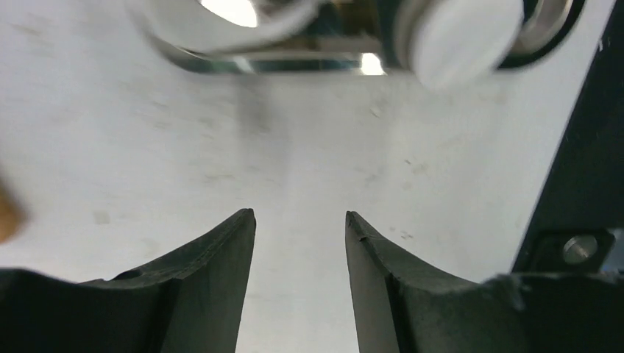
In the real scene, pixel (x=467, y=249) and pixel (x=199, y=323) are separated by 262 millimetres, point to point.
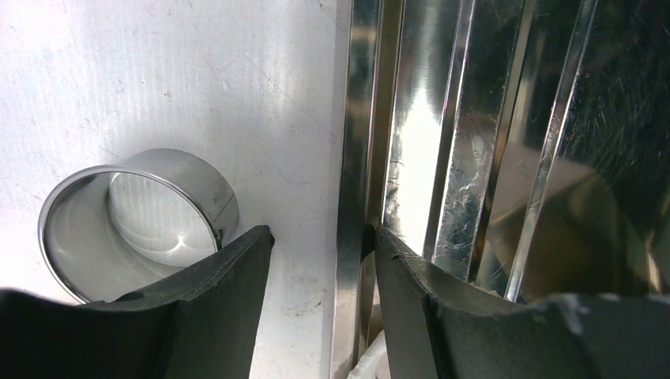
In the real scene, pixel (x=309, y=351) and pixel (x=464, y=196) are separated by 109 millimetres, point to point.
